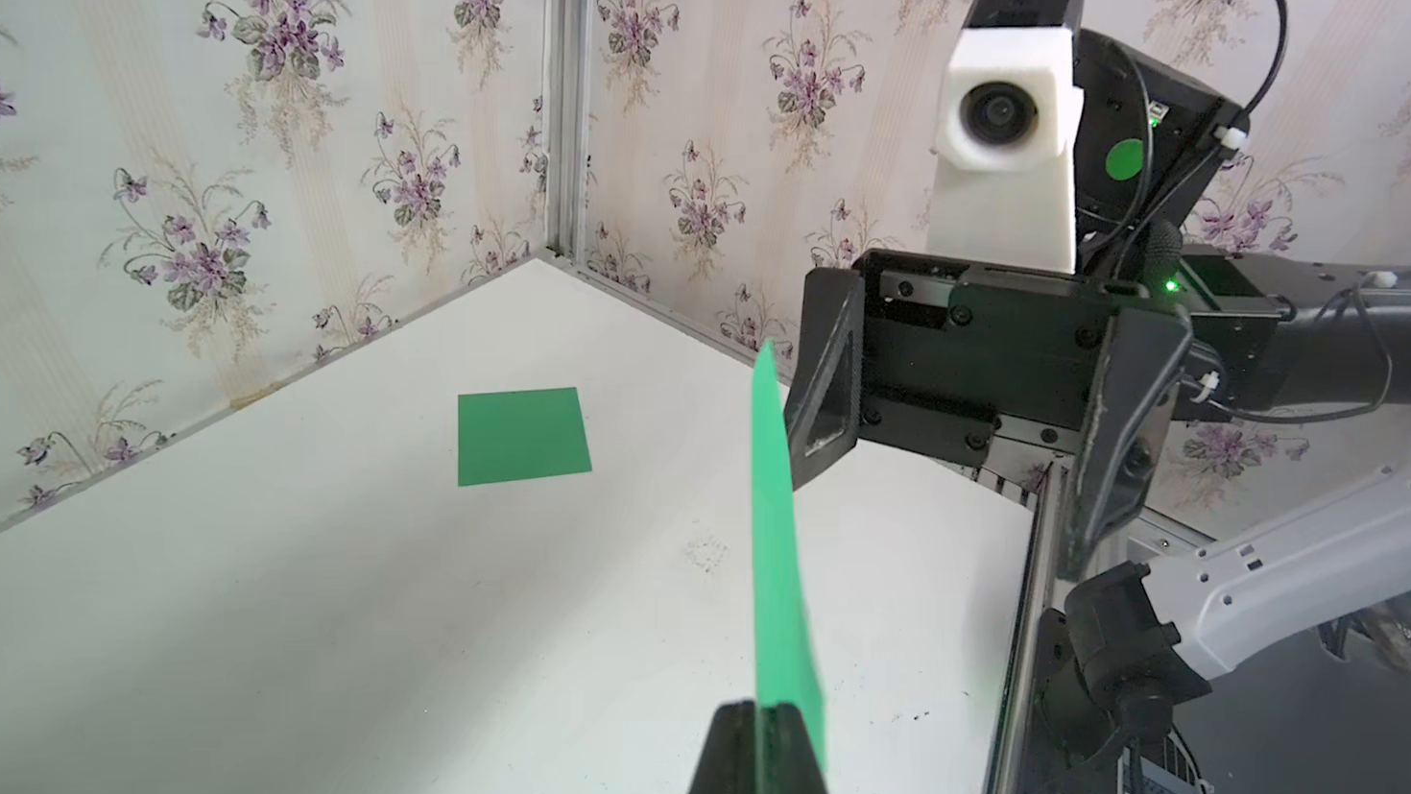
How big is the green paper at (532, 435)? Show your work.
Real size ≈ 11.6 cm
Edges: (459, 440), (583, 432)
Size in the image = √((583 − 459)² + (440 − 432)²) = 124 px
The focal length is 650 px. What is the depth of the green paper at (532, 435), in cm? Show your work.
Depth = focal length × real size ÷ size in the image = 650 × 11.6 ÷ 124 = 60.8 cm
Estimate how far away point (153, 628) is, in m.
0.439
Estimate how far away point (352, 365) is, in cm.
66.2
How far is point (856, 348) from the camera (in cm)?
22.5
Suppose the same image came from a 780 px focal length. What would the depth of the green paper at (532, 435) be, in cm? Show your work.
Depth = focal length × real size ÷ size in the image = 780 × 11.6 ÷ 124 = 73.0 cm
